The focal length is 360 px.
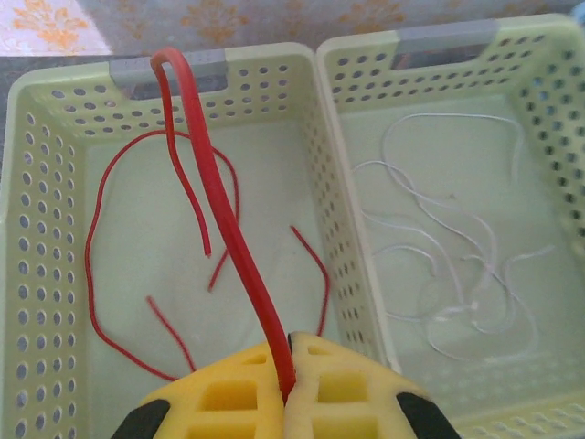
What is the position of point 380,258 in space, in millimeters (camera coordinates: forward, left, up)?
(294, -76, -31)

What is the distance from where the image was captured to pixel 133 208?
29.7cm

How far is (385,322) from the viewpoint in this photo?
0.203 meters

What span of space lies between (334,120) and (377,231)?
0.354ft

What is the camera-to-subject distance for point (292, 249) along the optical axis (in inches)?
11.63

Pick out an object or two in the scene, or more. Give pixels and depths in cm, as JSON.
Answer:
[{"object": "mid yellow-green basket", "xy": [539, 54], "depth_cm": 29.7}]

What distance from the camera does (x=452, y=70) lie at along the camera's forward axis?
0.990 feet

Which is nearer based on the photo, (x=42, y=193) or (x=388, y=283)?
(x=42, y=193)

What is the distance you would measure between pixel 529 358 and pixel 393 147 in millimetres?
202

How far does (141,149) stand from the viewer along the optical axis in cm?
31.1

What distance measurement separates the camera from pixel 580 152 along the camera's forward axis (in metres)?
0.282

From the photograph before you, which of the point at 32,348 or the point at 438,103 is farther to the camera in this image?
the point at 438,103

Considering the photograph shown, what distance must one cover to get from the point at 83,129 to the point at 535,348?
0.398 m

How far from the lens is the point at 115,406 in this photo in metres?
0.255

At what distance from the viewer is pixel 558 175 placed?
0.304m

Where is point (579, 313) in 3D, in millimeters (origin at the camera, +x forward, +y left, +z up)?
(288, -236, -75)

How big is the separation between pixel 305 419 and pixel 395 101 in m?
0.319

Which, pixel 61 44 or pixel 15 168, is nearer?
pixel 15 168
